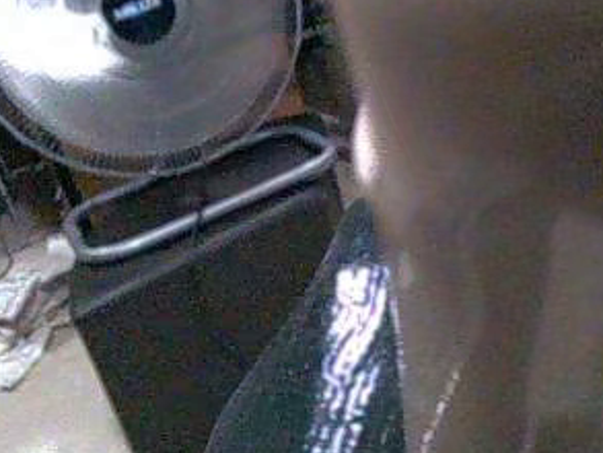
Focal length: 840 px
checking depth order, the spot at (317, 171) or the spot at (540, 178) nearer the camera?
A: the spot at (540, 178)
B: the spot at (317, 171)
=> A
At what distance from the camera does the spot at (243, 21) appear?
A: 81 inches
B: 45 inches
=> B
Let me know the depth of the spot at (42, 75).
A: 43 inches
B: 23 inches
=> A
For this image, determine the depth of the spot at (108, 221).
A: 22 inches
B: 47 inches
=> B
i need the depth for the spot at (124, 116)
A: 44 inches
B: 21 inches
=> A
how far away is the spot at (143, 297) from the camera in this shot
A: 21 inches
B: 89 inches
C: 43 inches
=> C
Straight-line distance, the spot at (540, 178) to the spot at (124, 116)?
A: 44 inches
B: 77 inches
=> A
